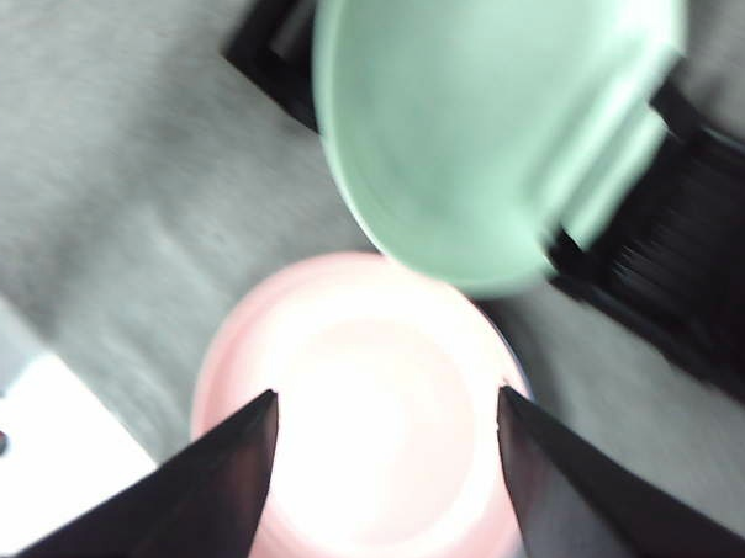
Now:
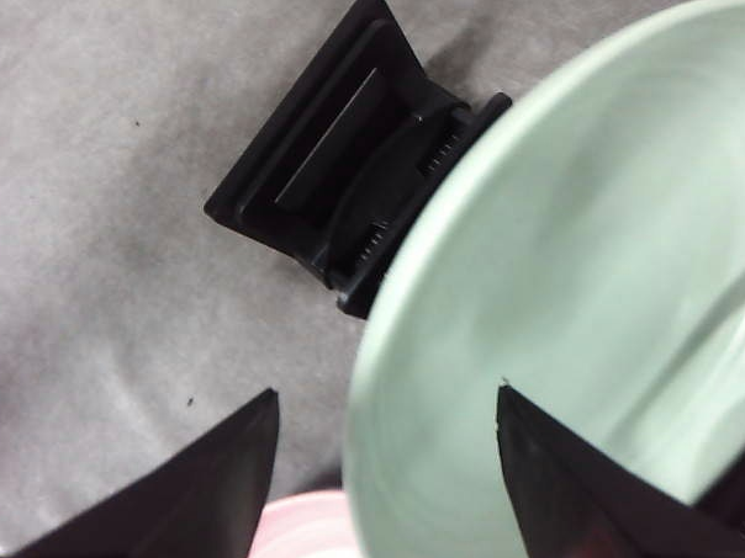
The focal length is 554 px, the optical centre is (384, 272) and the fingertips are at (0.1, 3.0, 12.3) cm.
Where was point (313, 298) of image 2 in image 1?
[307, 146]
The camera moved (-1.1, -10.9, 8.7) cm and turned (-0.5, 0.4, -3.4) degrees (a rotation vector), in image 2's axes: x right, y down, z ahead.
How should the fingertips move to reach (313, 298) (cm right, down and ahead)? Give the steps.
In image 1: (307, 146)
Lens distortion: small
Corrected for the turn = (307, 146) rotated by (0.5, -0.4, 3.4) degrees = (311, 136)
Disparity in y = 136 - 298 = -162 px
Pixels from centre = 136 - 272 = -136 px
Depth = (focal length * move down - pixels from centre * move ahead) / disparity = (554 * (-10.9) - (-136) * 8.7) / (-162) = (-6038.6 - (-1183.2)) / (-162) = -4855.4 / (-162) = 30.0 cm
Right of the camera = (x - centre x) * depth / focal length = (313 - 384) * 30.0 / 554 = -3.8 cm
Down from the camera = (y - centre y) * depth / focal length = (298 - 272) * 30.0 / 554 = 1.4 cm
Offset = (right, down, depth) - fingertips = (-3.8, 1.4, 30.0) - (0.1, 3.0, 12.3) = (-3.9, -1.6, 17.7) cm
If I closed now, would that point be between the fingertips? no
